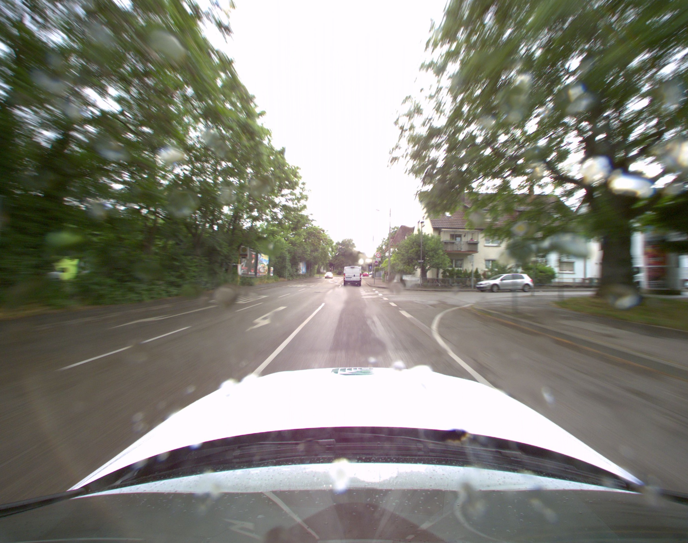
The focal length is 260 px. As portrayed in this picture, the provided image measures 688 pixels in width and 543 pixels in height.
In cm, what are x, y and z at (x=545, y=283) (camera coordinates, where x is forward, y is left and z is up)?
(2385, -1819, -127)

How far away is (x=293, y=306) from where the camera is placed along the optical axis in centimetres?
1197

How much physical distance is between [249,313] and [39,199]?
22.7ft

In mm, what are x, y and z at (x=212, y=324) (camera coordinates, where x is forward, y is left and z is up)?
(7765, 4122, -1612)

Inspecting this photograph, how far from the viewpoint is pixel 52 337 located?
19.9 ft

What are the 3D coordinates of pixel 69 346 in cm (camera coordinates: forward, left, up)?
(536, 582, -157)

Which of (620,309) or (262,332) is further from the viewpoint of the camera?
(620,309)

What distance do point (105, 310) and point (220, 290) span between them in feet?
29.9

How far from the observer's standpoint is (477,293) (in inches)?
765

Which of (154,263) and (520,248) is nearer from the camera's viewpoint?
(520,248)

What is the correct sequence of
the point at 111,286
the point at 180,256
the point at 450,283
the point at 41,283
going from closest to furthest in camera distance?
the point at 41,283 < the point at 111,286 < the point at 180,256 < the point at 450,283

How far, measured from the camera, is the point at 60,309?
8232 millimetres

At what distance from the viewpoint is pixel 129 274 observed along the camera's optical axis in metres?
11.6

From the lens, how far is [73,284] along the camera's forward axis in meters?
9.24

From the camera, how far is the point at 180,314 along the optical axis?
949 centimetres

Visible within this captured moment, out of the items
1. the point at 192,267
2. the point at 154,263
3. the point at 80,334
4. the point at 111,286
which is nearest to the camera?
the point at 80,334

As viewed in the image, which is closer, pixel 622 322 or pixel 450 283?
pixel 622 322

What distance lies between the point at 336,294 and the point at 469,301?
8700mm

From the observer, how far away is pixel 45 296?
8140 millimetres

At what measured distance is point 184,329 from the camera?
22.8 feet

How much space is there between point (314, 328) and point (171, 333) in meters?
3.56

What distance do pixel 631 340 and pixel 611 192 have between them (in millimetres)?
6483

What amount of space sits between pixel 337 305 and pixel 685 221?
1425cm
